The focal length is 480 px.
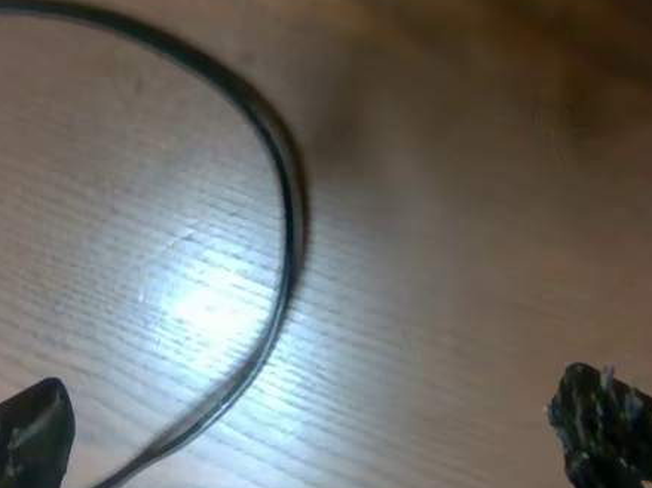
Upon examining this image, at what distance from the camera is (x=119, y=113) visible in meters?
0.164

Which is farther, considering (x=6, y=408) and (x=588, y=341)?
(x=588, y=341)

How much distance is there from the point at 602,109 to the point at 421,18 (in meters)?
0.062

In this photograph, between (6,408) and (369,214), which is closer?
(6,408)

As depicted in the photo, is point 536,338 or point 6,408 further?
point 536,338

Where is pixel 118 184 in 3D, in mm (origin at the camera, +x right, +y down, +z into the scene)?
(-75, -22, 171)

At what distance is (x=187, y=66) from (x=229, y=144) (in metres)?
0.029

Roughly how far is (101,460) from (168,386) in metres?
0.053

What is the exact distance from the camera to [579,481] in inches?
3.53

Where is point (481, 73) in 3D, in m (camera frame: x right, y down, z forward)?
(0.048, -0.053, 0.151)

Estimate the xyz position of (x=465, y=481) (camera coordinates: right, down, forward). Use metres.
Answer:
(0.055, 0.094, 0.192)

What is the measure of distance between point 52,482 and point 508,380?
150 mm

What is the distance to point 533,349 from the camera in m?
0.175

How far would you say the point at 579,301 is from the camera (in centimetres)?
16.9

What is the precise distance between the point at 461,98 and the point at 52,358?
18.6 centimetres

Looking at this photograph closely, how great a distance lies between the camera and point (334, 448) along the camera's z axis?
194mm

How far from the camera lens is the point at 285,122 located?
0.525 ft

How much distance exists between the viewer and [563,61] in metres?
0.149

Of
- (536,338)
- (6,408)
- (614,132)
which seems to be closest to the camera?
(6,408)

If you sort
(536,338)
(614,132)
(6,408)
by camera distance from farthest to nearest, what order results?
(536,338) > (614,132) > (6,408)

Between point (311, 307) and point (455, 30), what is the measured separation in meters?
0.103

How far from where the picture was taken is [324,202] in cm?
16.6

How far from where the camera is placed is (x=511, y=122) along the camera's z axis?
15.5 cm
